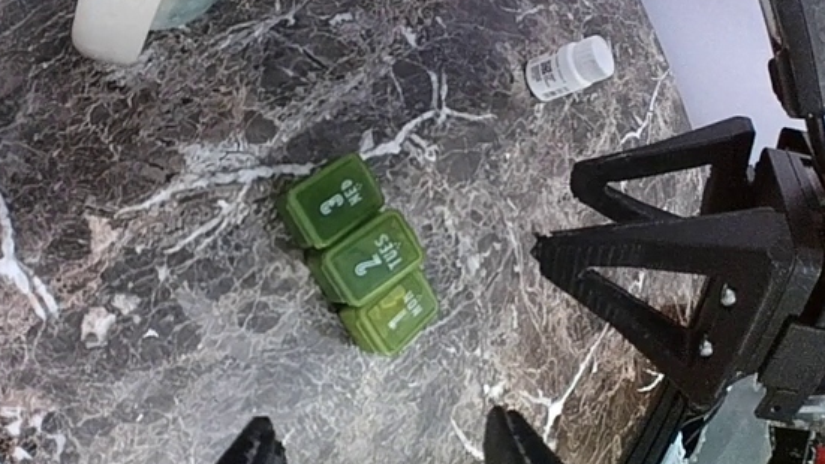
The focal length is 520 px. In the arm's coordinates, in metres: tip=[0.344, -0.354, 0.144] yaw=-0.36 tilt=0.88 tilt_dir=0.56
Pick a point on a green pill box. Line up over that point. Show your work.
Green pill box: pixel (336, 199)
Where the gripper would land: (200, 360)
Gap right in the picture ≈ 0.050 m
Gap up in the picture ≈ 0.069 m
Picture right, in the arm's axes = (cos(yaw), sin(yaw)) = (cos(-0.36), sin(-0.36)) = (0.936, -0.352)
Picture up, in the arm's axes = (-sin(yaw), cos(yaw)) = (0.352, 0.936)
Move = gap right · picture right + gap up · picture up = 0.050 · (0.936, -0.352) + 0.069 · (0.352, 0.936) = (0.071, 0.047) m
Target = tip + move = (0.344, -0.354) + (0.071, 0.047) = (0.415, -0.307) m
Distance to move = √(0.071² + 0.047²) = 0.085 m
Lined up before moving (within 0.02 m)? 0.085 ≥ 0.02, so no
